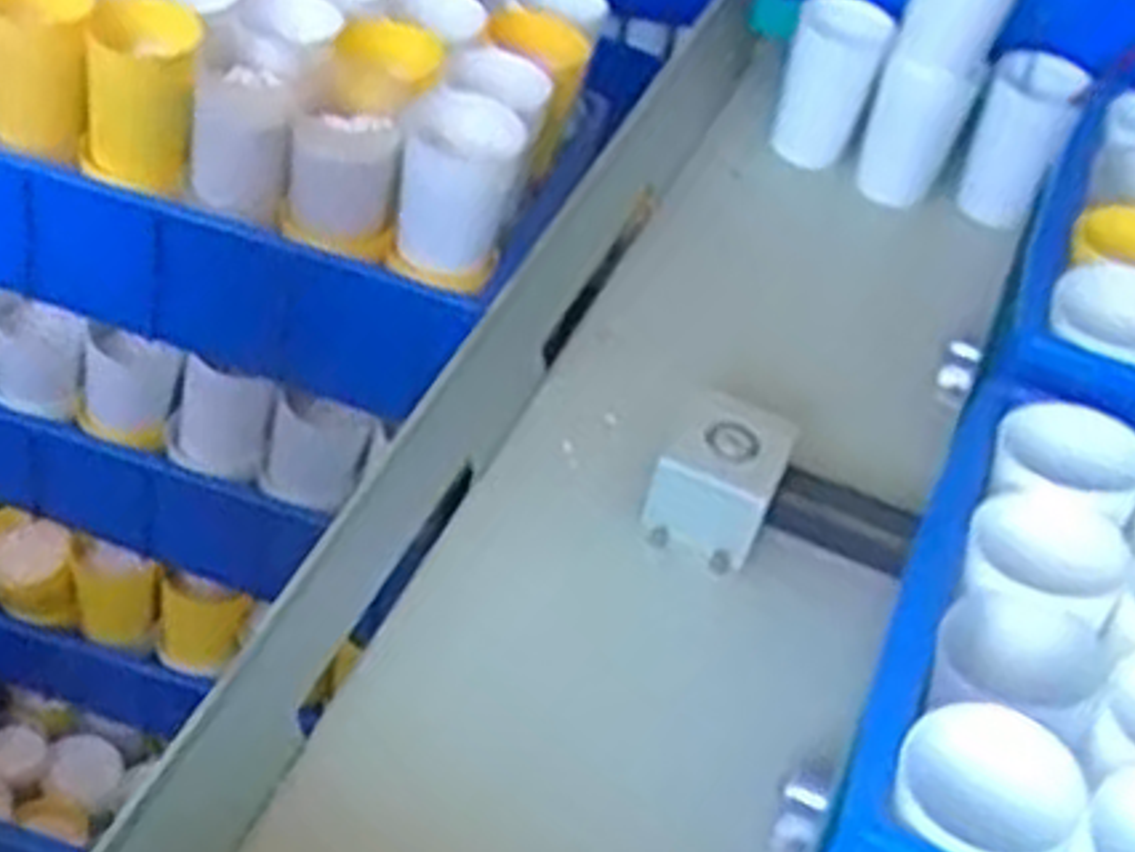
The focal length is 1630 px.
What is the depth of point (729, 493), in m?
0.825
